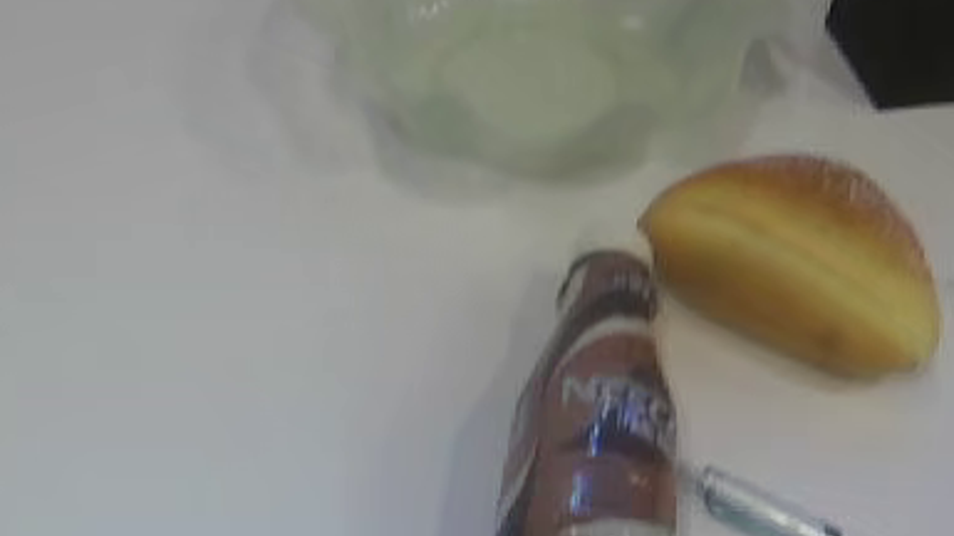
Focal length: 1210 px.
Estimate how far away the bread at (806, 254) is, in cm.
43.6
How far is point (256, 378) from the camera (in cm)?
48.9
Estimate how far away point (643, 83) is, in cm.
58.8
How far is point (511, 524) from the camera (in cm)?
39.3
